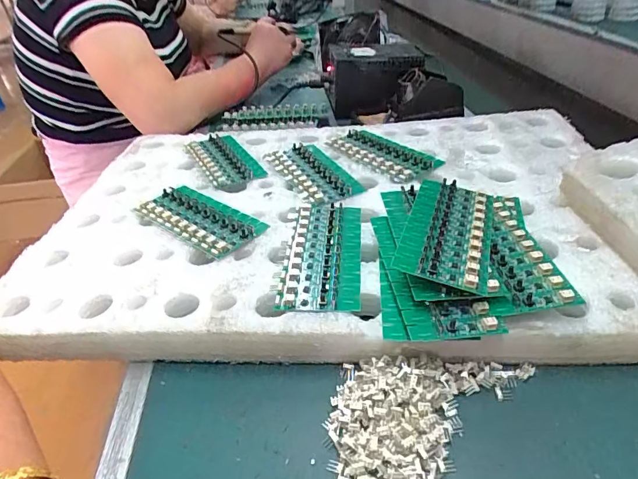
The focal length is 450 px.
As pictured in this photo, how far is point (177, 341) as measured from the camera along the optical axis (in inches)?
12.75

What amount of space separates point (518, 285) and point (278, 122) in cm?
45.3

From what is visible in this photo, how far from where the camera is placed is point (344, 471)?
0.844ft

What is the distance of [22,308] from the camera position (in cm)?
35.7

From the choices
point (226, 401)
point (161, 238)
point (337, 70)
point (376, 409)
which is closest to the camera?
point (376, 409)

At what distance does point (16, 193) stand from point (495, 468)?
1653 mm

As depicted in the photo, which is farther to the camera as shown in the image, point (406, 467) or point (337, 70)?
point (337, 70)

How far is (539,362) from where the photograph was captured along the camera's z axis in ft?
1.005

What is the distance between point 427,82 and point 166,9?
630 mm

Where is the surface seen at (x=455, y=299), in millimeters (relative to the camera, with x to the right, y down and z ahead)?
(90, 40, 296)

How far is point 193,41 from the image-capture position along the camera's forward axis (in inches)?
47.67

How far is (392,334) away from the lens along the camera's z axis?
30.1 centimetres

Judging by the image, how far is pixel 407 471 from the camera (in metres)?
0.251

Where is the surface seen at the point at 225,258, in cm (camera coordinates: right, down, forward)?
(-8.0, 1.6, 38.1)

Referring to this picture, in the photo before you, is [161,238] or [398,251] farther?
[161,238]

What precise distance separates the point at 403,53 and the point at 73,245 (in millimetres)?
576

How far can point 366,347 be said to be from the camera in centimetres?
31.0

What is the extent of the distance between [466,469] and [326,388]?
0.098 meters

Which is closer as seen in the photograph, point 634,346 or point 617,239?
point 634,346

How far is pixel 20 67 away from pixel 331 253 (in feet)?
2.551

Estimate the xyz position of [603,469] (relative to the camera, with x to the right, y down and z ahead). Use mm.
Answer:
(159, 129, 250)

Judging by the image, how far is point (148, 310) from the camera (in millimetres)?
339

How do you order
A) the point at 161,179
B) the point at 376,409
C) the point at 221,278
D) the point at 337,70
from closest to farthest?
the point at 376,409 < the point at 221,278 < the point at 161,179 < the point at 337,70
